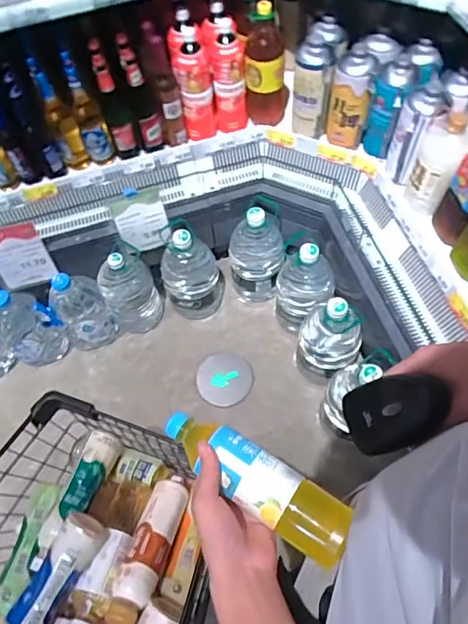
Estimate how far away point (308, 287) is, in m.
1.42
